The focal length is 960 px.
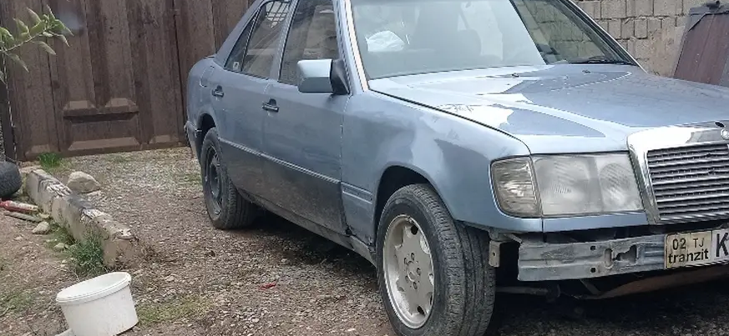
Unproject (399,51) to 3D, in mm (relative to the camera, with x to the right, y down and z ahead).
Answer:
(173, -563, 4702)

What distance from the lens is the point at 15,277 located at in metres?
5.96

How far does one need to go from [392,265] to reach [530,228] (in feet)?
3.19

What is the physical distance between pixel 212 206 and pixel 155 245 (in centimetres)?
60

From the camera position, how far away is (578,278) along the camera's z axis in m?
3.37

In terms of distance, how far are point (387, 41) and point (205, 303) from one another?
5.34 feet

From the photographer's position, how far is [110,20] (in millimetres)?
9966

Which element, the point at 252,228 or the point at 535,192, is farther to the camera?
the point at 252,228

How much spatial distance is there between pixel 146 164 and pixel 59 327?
178 inches

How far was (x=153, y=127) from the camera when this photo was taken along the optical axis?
1032 centimetres

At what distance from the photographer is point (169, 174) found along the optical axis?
8.77 meters

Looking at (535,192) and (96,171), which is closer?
(535,192)

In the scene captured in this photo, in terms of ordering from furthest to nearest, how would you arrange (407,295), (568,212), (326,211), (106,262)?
(106,262), (326,211), (407,295), (568,212)

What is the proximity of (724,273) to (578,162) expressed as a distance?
2.97 ft

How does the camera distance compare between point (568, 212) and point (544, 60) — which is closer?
point (568, 212)

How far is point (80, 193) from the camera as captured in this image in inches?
316

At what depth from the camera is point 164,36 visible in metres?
10.2

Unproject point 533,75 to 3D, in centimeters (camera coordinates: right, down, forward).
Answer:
(80, -44, 454)

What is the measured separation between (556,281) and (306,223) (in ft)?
5.76

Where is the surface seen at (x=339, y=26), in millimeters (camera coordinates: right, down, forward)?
(-117, -693, 4801)

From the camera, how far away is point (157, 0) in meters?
10.1

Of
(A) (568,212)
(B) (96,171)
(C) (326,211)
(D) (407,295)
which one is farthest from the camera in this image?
(B) (96,171)

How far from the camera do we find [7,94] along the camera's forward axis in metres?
9.66
